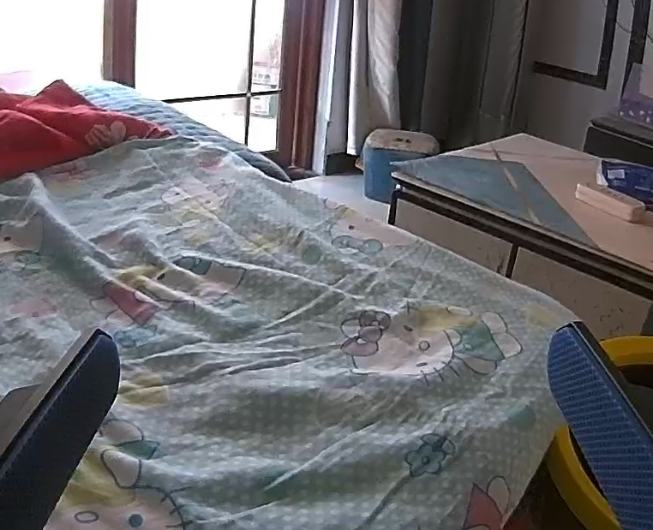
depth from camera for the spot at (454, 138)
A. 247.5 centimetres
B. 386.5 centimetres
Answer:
A
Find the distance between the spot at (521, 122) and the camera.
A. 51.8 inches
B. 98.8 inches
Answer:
B
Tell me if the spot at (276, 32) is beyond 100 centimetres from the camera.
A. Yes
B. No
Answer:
A
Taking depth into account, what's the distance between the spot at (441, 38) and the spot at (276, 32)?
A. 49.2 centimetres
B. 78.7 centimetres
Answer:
B
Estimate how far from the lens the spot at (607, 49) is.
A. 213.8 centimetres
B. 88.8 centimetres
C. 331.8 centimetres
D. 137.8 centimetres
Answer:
A
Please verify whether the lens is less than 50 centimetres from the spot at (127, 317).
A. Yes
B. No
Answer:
A
